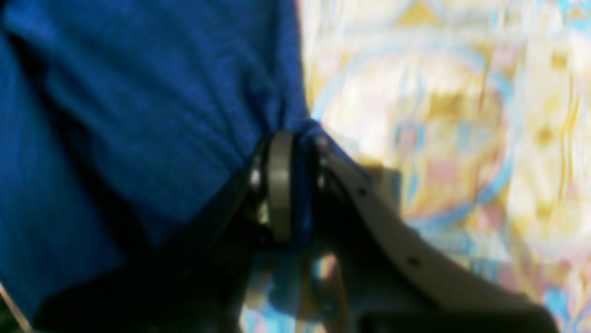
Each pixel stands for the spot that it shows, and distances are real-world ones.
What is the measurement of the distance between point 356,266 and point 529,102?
0.091 meters

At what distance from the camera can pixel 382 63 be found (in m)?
0.101

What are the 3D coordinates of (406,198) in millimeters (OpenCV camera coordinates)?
(46, 13, 106)

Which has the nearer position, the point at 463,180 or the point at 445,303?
the point at 445,303

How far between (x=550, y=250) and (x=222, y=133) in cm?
14.6

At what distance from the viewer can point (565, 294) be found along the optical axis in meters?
0.102

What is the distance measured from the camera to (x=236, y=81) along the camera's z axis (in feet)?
0.363

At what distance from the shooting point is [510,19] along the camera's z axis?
0.092m

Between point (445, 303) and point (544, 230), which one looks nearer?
point (445, 303)

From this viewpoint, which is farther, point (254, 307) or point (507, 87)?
point (254, 307)

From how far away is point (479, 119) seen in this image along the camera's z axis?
98 millimetres

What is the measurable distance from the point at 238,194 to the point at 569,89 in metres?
0.126

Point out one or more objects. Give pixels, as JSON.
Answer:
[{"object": "fabric", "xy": [139, 106]}]

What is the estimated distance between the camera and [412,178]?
0.344ft

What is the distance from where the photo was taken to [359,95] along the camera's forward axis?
4.11 inches

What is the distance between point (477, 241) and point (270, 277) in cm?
9.2

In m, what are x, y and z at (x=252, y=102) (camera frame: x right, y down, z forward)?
(-0.019, -0.028, 0.112)

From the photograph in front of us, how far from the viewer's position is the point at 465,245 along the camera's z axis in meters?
0.105
